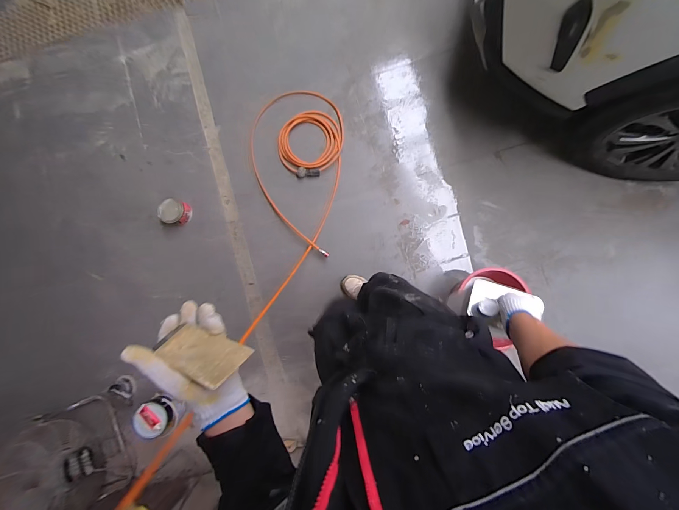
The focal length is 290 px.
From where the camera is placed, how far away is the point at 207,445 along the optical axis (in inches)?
15.72

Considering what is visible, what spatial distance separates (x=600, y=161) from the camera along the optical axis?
1.24m

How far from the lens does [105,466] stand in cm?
145.4

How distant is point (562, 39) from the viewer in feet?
2.95

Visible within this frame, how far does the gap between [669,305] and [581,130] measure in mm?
916

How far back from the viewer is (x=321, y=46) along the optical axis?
1.51m

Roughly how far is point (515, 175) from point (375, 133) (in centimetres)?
69.5

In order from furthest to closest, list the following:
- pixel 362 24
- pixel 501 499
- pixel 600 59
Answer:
pixel 362 24 → pixel 600 59 → pixel 501 499

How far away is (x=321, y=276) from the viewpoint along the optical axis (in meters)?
1.41

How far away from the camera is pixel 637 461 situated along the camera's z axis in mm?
164

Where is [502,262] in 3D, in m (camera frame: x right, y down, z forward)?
(0.780, 0.033, 1.378)

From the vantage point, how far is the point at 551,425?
7.68 inches

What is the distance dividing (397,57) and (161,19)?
127.0 cm

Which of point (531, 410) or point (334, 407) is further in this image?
point (334, 407)

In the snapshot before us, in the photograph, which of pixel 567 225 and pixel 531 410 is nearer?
pixel 531 410

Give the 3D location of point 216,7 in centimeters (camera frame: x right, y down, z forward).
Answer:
(-65.9, -132.5, 154.5)

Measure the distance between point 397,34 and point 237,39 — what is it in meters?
0.85

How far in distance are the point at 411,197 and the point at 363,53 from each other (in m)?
0.82

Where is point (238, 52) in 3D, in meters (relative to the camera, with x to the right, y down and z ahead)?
(-0.540, -1.078, 1.539)

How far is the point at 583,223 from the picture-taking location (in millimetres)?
1334

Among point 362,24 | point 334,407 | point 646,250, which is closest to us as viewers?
point 334,407

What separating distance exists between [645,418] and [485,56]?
138.4cm

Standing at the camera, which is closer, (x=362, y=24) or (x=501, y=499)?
(x=501, y=499)
